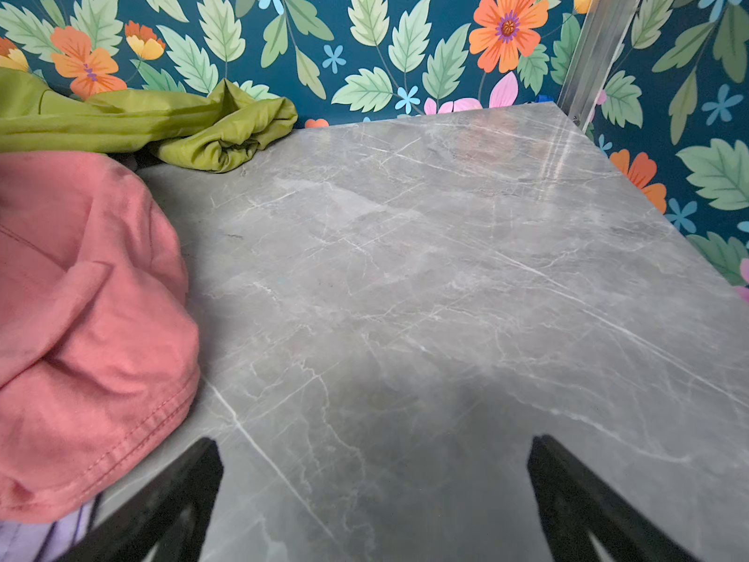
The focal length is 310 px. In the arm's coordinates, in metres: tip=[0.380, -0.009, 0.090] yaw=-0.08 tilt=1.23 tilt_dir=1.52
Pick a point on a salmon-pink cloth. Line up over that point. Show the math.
Salmon-pink cloth: pixel (51, 371)
Where the gripper would land: (383, 502)
Gap right in the image ≈ -0.165 m
Gap up in the image ≈ 0.048 m
Image right, in the arm's axes = (cos(yaw), sin(yaw)) = (cos(-0.08), sin(-0.08)) = (0.997, -0.080)
Image up, in the arm's axes = (-sin(yaw), cos(yaw)) = (0.080, 0.997)
Move = gap right · image right + gap up · image up = -0.165 · (0.997, -0.080) + 0.048 · (0.080, 0.997) = (-0.161, 0.061) m
Target = tip + move = (0.380, -0.009) + (-0.161, 0.061) = (0.219, 0.052) m
Distance to move = √((-0.161)² + 0.061²) = 0.172 m
Lined up before the move (within 0.02 m)? 0.172 ≥ 0.02, so no
